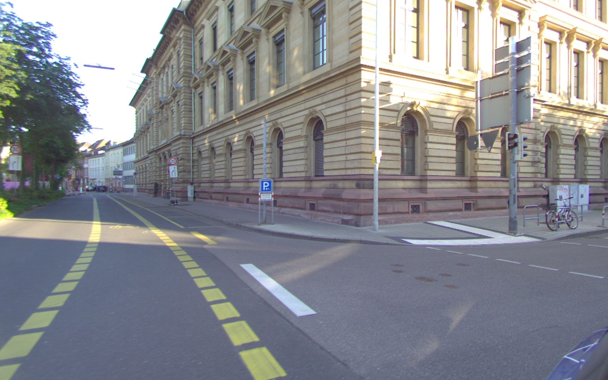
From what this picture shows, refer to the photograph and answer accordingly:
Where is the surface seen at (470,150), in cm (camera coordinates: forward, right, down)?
(1571, 755, -172)

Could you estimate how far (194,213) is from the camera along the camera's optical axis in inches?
794

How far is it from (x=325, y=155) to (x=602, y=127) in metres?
18.7

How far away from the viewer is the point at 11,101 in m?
16.2

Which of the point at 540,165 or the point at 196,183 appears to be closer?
the point at 540,165

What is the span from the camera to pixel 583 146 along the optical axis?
68.5 ft

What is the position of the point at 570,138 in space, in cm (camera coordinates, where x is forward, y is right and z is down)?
(1947, 1490, -278)

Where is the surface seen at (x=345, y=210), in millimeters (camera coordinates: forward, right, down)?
(12961, 1560, 735)

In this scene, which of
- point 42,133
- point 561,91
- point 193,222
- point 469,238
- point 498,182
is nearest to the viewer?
point 469,238

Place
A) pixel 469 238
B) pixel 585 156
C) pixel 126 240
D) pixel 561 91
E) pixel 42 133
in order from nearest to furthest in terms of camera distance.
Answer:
pixel 126 240 → pixel 469 238 → pixel 561 91 → pixel 585 156 → pixel 42 133

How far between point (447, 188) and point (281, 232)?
293 inches

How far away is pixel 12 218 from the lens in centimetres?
1503

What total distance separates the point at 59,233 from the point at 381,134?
36.9ft

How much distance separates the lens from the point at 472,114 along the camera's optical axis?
1504cm

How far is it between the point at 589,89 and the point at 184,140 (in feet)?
96.1

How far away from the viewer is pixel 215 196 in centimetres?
2519

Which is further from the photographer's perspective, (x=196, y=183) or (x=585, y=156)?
(x=196, y=183)

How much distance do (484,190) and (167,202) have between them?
24.3 m

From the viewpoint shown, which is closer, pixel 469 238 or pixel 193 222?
pixel 469 238

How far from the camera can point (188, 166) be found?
30755mm

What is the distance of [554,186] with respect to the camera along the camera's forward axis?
59.7ft

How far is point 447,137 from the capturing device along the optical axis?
47.2 feet

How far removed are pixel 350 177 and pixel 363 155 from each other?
97 centimetres
